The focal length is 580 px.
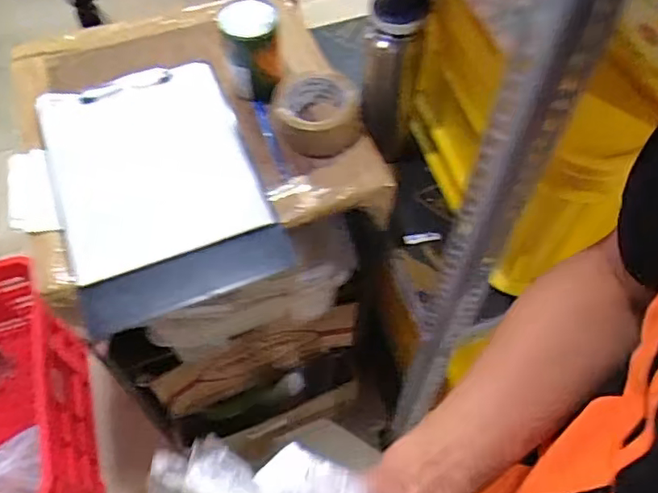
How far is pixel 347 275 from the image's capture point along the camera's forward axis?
80.0 centimetres

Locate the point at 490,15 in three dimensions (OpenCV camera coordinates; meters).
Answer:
(0.166, -0.237, 0.584)

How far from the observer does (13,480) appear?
3.829ft

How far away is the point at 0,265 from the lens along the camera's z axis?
1.30m

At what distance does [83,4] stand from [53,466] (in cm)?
96.5

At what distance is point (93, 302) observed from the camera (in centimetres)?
61.1

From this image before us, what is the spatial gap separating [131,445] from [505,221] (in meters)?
1.16

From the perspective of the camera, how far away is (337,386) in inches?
48.43

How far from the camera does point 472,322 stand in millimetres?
740

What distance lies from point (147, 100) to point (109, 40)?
129 millimetres

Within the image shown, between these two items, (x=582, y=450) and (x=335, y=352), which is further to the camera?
(x=335, y=352)

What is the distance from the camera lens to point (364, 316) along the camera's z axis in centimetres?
111.7

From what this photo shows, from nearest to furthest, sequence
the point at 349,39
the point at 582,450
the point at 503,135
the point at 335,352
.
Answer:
the point at 582,450 < the point at 503,135 < the point at 349,39 < the point at 335,352

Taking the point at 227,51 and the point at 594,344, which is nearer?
the point at 594,344

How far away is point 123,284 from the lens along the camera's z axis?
2.044 ft

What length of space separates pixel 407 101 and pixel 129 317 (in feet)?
1.53

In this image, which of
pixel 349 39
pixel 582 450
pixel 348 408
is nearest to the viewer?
pixel 582 450

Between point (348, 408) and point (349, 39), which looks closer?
point (349, 39)

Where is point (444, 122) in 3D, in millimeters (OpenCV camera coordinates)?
(164, -177, 813)

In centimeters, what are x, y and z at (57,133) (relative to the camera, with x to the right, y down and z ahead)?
(-36.1, -15.1, 76.2)

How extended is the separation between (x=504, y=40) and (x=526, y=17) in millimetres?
30

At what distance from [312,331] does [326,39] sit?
0.52 m

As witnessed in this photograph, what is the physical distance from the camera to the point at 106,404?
4.377 ft
